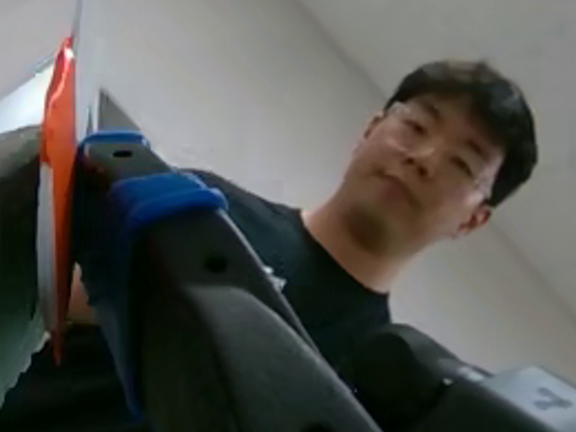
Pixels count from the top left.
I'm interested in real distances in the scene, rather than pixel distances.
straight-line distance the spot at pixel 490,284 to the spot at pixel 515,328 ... 0.15m
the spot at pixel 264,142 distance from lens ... 2.66m
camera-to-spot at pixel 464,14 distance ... 2.19m
